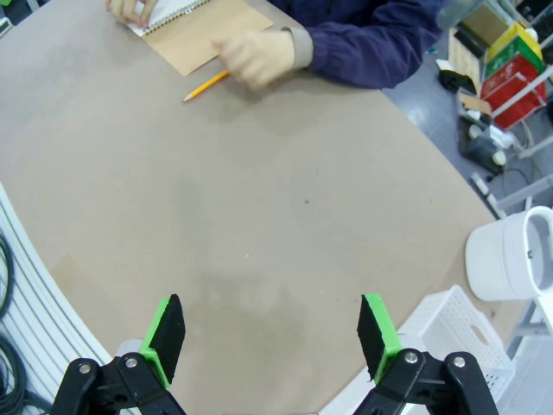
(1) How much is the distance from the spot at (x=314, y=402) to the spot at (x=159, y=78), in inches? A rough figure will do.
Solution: Roughly 21 inches.
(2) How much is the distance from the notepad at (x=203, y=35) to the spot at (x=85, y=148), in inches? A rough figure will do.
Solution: Roughly 11 inches.
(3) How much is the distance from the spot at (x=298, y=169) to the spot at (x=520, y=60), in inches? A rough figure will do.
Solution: Roughly 75 inches.
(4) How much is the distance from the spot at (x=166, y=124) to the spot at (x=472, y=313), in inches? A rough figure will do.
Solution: Roughly 20 inches.
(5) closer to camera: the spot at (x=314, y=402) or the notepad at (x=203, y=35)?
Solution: That's the spot at (x=314, y=402).
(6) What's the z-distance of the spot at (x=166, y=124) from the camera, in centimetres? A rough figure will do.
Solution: The spot at (x=166, y=124) sits about 43 centimetres away.
